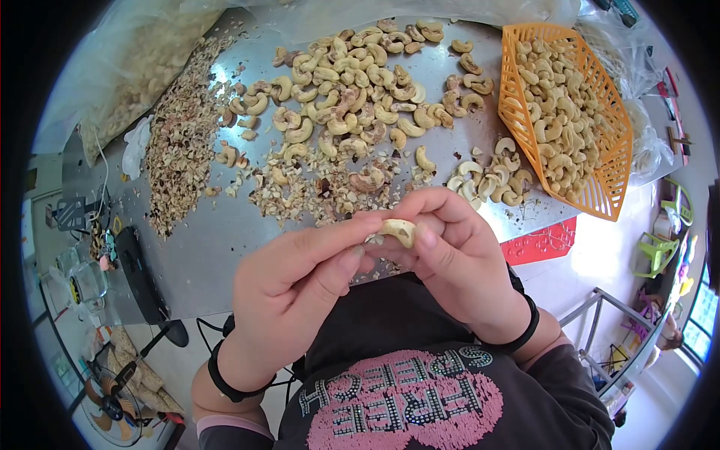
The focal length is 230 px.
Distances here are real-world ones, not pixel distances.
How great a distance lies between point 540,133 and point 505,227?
11.0 centimetres

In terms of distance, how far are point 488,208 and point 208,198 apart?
305 mm

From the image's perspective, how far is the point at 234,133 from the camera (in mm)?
193

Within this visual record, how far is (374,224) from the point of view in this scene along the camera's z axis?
12.2cm

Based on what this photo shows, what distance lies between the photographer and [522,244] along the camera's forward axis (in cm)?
45.6

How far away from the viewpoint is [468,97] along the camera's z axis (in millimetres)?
180

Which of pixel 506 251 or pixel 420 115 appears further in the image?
pixel 506 251

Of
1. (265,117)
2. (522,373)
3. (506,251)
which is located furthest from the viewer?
(506,251)

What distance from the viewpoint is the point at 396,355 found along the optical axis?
0.728 feet

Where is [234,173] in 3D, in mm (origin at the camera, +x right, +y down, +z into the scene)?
(-146, -68, 203)

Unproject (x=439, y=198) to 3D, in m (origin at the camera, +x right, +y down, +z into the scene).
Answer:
(0.041, -0.024, 0.138)

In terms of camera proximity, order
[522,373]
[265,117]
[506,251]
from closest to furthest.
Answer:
[522,373] < [265,117] < [506,251]

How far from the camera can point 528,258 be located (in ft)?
1.54

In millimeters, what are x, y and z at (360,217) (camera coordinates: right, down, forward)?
(-7, -11, 123)

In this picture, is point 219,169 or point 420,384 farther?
point 219,169

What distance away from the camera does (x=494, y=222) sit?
0.22 metres

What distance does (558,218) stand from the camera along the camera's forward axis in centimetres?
22.3

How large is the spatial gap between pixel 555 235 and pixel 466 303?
20.16 inches

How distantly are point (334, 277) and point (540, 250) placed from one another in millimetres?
553

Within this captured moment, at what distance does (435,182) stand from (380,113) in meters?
0.08

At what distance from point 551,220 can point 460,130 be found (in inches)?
6.32

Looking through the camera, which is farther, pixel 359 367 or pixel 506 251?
pixel 506 251

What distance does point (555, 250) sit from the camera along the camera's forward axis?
471mm
